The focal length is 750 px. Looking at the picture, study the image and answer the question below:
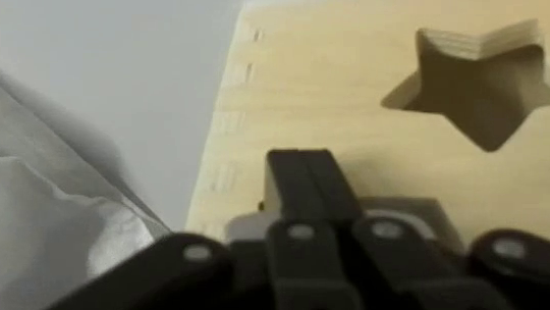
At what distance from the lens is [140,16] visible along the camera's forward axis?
0.257m

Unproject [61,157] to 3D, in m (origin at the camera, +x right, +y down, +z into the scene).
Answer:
(-0.094, 0.001, 0.319)

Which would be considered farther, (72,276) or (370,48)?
(72,276)

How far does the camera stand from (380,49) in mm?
213

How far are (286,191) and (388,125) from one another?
5.2 cm

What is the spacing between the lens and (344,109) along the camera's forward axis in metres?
0.198

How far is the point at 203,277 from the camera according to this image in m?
0.115

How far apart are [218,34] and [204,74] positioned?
0.022 meters

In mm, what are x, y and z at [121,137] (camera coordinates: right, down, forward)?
(-65, -7, 311)

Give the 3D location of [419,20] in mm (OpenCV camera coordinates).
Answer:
(40, -38, 219)

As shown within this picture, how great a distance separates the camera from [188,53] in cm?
26.8

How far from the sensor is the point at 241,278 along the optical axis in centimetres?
12.4

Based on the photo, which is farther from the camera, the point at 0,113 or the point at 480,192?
the point at 0,113

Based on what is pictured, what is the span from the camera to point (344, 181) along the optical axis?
0.153 m

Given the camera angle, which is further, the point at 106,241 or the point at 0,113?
the point at 106,241

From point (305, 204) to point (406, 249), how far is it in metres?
0.023

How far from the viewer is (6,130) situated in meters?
0.301

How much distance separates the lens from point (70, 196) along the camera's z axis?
1.032 feet

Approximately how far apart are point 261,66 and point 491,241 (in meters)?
0.105

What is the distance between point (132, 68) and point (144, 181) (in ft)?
0.229

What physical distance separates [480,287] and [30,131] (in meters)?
0.240

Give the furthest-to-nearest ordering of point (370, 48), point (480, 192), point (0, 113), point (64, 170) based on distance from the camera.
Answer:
point (64, 170), point (0, 113), point (370, 48), point (480, 192)

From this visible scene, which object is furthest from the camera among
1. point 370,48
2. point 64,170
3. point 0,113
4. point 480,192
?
point 64,170
